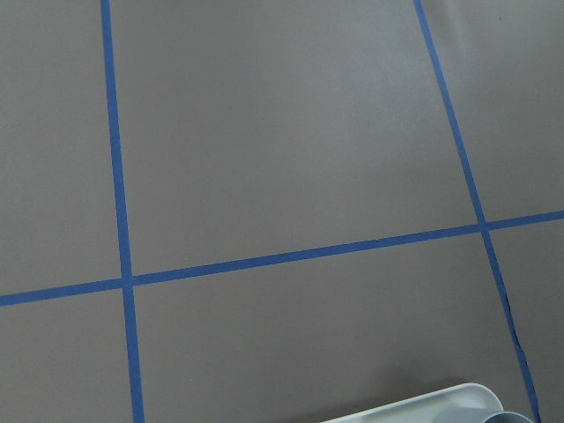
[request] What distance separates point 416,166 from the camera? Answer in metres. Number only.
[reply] 0.489
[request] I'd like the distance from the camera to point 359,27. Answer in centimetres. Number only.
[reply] 52.8
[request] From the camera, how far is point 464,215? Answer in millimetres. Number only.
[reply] 482
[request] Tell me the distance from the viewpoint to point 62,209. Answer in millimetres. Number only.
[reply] 417
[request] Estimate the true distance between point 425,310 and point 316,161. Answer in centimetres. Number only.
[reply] 20.4
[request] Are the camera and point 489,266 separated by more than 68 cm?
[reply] No.
